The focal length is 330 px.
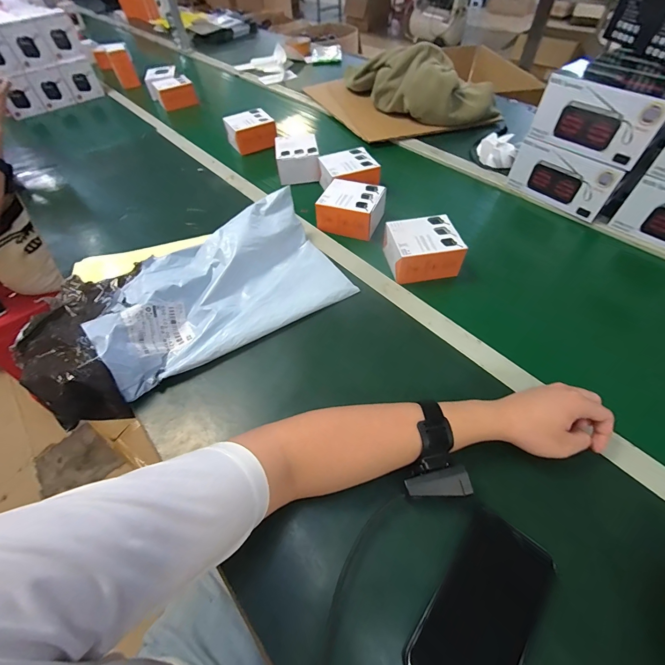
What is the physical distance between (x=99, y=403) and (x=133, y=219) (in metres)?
0.461

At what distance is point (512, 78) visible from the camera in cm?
138.3

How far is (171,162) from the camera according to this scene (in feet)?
2.752

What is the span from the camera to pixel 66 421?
40.3cm

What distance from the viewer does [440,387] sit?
457 millimetres

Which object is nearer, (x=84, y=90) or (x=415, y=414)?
(x=415, y=414)

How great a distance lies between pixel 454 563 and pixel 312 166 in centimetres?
76.4

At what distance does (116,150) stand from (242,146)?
1.278 ft

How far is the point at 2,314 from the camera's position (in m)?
0.914

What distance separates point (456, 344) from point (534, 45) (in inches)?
90.74

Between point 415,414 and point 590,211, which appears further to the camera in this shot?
point 590,211

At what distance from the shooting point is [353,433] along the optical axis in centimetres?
34.2

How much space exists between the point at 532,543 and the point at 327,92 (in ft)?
4.154

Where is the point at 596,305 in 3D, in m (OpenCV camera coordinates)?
(0.576, -0.060, 0.719)

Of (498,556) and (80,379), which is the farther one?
(80,379)

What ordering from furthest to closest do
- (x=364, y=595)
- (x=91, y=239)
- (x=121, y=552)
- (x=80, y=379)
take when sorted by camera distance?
(x=91, y=239)
(x=80, y=379)
(x=364, y=595)
(x=121, y=552)

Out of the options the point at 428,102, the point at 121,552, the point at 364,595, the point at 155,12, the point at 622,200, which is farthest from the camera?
the point at 155,12

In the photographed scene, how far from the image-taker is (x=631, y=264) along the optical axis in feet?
2.063

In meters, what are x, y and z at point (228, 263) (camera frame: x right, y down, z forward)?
(-0.168, -0.110, 0.530)

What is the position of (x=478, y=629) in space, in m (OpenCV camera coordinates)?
(0.132, 0.268, 0.297)

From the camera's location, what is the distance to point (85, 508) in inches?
8.17

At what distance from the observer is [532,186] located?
68.0 centimetres

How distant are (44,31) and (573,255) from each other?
1.522 metres
